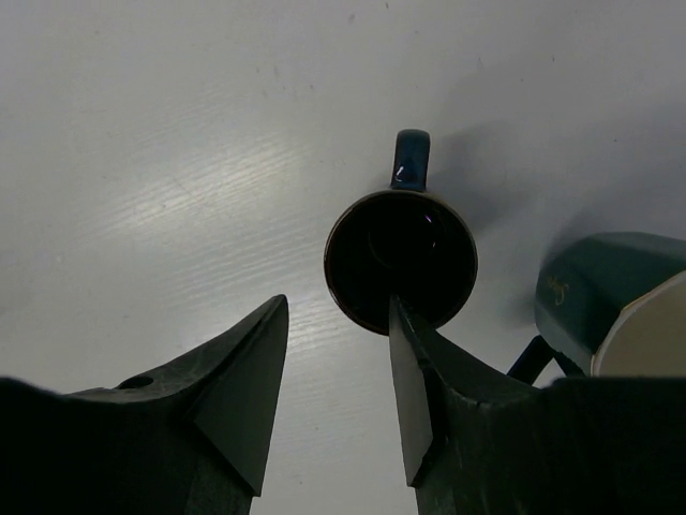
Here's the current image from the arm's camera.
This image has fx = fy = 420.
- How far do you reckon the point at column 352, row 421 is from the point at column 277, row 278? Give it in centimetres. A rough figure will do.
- Approx. 11 cm
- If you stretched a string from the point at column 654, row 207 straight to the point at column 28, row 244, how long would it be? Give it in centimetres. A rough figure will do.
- Approx. 40 cm
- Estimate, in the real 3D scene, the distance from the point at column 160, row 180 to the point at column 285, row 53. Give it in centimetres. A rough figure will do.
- Approx. 11 cm
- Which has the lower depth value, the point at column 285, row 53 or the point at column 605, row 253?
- The point at column 605, row 253
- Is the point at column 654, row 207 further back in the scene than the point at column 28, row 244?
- No
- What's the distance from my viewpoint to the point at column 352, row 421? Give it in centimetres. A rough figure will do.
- Approx. 28 cm
